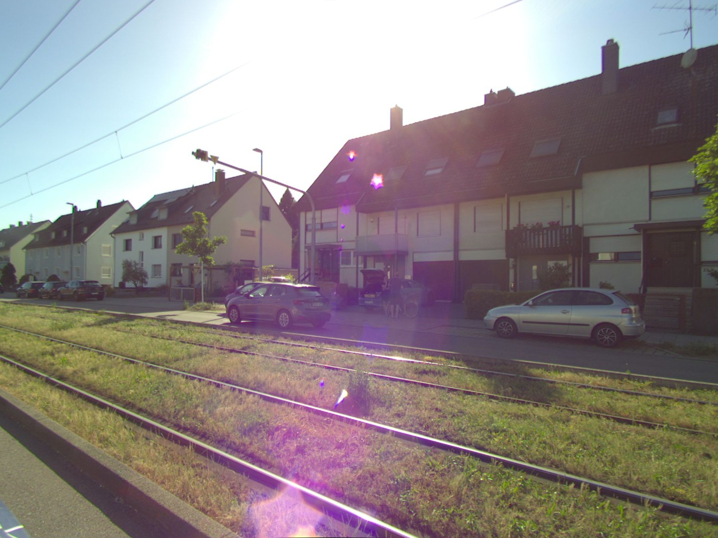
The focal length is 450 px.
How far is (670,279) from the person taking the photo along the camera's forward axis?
18579 millimetres

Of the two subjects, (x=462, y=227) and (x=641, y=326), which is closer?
(x=641, y=326)

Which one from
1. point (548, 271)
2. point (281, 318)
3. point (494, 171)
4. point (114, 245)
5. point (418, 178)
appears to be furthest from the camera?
point (114, 245)

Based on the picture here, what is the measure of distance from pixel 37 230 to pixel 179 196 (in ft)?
153

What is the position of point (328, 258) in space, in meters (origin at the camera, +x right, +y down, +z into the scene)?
(-2.09, -0.66, 29.83)

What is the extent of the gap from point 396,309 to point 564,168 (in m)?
10.0

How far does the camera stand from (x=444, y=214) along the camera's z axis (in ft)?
80.7

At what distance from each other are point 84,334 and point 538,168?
19646 mm

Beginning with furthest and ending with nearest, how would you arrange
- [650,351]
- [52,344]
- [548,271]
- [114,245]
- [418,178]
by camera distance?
[114,245], [418,178], [548,271], [650,351], [52,344]

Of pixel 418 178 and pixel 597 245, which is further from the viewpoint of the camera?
pixel 418 178

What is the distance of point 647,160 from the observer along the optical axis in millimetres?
18896

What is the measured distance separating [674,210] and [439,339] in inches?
485

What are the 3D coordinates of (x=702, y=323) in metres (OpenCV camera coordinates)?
(12.01, 1.86, 16.46)

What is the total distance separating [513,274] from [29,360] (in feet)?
65.1

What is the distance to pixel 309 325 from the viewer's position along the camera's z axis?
13.1 meters

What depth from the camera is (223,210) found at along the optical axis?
38962 millimetres

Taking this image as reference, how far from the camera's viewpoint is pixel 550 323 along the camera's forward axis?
1200cm

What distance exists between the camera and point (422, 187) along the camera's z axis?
25176 millimetres

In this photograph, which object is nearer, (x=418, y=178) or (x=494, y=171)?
(x=494, y=171)

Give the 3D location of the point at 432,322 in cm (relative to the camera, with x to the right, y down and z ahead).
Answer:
(278, 200, 1736)

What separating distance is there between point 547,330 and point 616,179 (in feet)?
36.4

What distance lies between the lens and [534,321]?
1225cm

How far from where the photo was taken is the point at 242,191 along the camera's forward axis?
133 ft
